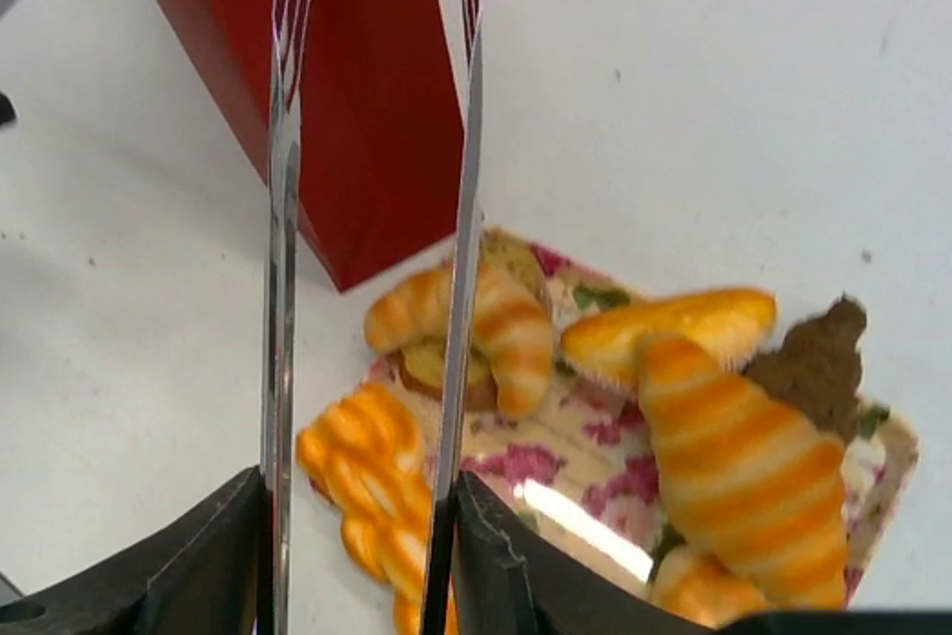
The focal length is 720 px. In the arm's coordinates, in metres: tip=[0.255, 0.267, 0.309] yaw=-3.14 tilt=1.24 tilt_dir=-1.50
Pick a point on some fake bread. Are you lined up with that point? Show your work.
Fake bread: pixel (729, 324)
Where the gripper would land if lowered vertically: (470, 603)
Offset right in the picture ≈ 0.147 m
Offset up in the picture ≈ 0.136 m
Picture right, in the arm's axes = (cos(yaw), sin(yaw)) = (cos(-3.14), sin(-3.14)) = (-1.000, -0.002)
Picture up, in the arm's axes = (-sin(yaw), cos(yaw)) = (0.002, -1.000)
Move = offset right × picture right + offset up × picture up = 0.147 × (-1.000, -0.002) + 0.136 × (0.002, -1.000) = (-0.147, -0.136) m
Goal = tip + move = (0.255, 0.267) + (-0.147, -0.136) = (0.108, 0.131) m
Length of the move = √((-0.147)² + (-0.136)²) = 0.200 m
Lined up (within 0.02 m)? 0.200 ≥ 0.02, so no
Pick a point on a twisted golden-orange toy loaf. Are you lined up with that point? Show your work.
Twisted golden-orange toy loaf: pixel (749, 475)
Where the gripper would land if lowered vertically: (470, 603)
Offset right in the picture ≈ 0.135 m
Offset up in the picture ≈ 0.047 m
Picture right, in the arm's axes = (cos(yaw), sin(yaw)) = (cos(-3.14), sin(-3.14)) = (-1.000, -0.002)
Picture up, in the arm's axes = (-sin(yaw), cos(yaw)) = (0.002, -1.000)
Move = offset right × picture right + offset up × picture up = 0.135 × (-1.000, -0.002) + 0.047 × (0.002, -1.000) = (-0.135, -0.047) m
Goal = tip + move = (0.255, 0.267) + (-0.135, -0.047) = (0.120, 0.220) m
Length of the move = √((-0.135)² + (-0.047)²) = 0.143 m
Lined up (within 0.02 m)? 0.143 ≥ 0.02, so no
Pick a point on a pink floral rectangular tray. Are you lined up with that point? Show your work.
Pink floral rectangular tray: pixel (572, 466)
Where the gripper would land if lowered vertically: (470, 603)
Offset right in the picture ≈ 0.064 m
Offset up in the picture ≈ 0.078 m
Picture right, in the arm's axes = (cos(yaw), sin(yaw)) = (cos(-3.14), sin(-3.14)) = (-1.000, -0.002)
Picture up, in the arm's axes = (-sin(yaw), cos(yaw)) = (0.002, -1.000)
Move = offset right × picture right + offset up × picture up = 0.064 × (-1.000, -0.002) + 0.078 × (0.002, -1.000) = (-0.064, -0.078) m
Goal = tip + move = (0.255, 0.267) + (-0.064, -0.078) = (0.191, 0.189) m
Length of the move = √((-0.064)² + (-0.078)²) = 0.101 m
Lined up (within 0.02 m)? 0.101 ≥ 0.02, so no
